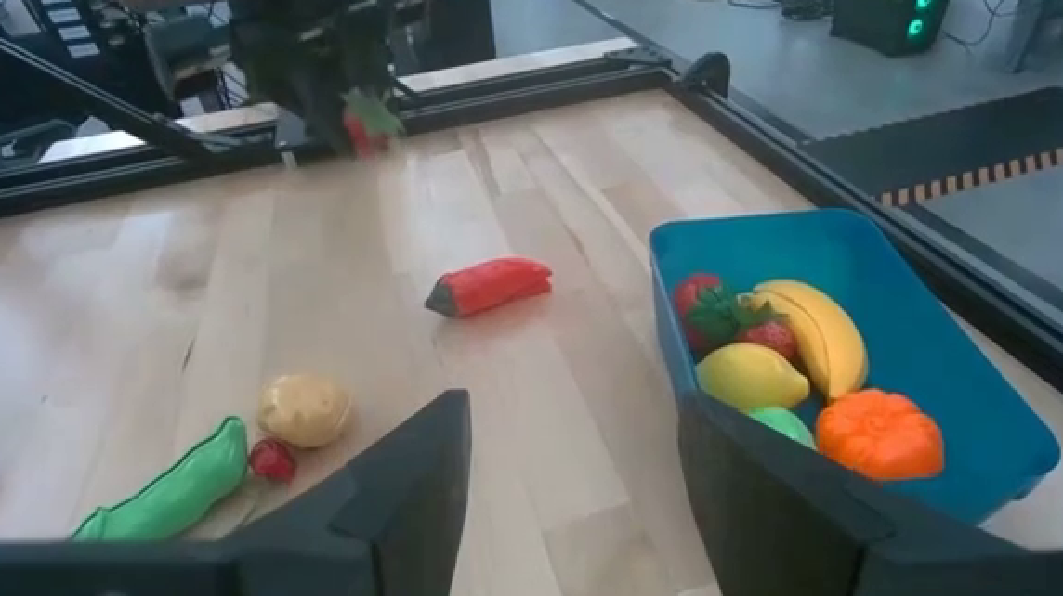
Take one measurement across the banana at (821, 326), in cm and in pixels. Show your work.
Physical size: about 3.2 cm
Endpoints: (798, 345), (842, 311)
Apparent size = sqrt((842 - 798)^2 + (345 - 311)^2) = 56 px
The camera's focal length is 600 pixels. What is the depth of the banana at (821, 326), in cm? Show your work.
Depth = focal length * physical size / apparent size = 600 * 3.2 / 56 = 34.3 cm
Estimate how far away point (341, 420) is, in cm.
32.6
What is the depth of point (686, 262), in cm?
36.8
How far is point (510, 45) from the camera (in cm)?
318.7
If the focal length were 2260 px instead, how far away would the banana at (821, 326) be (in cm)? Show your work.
Depth = focal length * physical size / apparent size = 2260 * 3.2 / 56 = 129.1 cm
